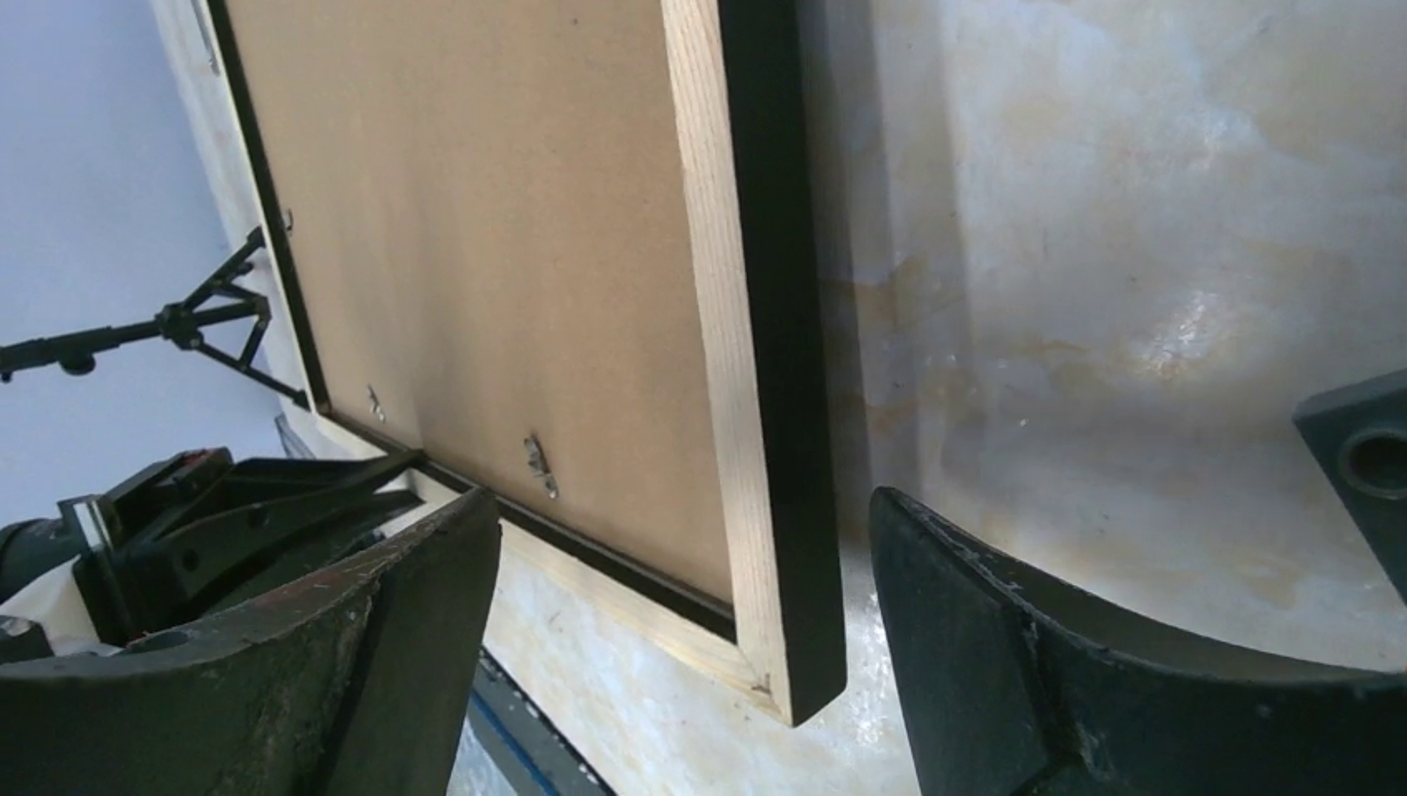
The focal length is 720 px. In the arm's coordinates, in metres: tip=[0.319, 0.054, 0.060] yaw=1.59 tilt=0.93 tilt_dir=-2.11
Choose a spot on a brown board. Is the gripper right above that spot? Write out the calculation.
Brown board: at (467, 120)
Spot straight below the gripper: (740, 475)
Offset right in the image ~ -0.144 m
Offset up in the image ~ 0.067 m
Image right, in the arm's axes = (cos(yaw), sin(yaw)) = (cos(1.59), sin(1.59)) = (-0.019, 1.000)
Image up, in the arm's axes = (-sin(yaw), cos(yaw)) = (-1.000, -0.019)
Move = offset right * image right + offset up * image up = -0.144 * (-0.019, 1.000) + 0.067 * (-1.000, -0.019) = (-0.064, -0.145) m
Goal = tip + move = (0.319, 0.054) + (-0.064, -0.145) = (0.255, -0.091) m
Distance to move = sqrt((-0.064)**2 + (-0.145)**2) = 0.158 m
Lined up (within 0.02 m)? 0.158 >= 0.02, so no
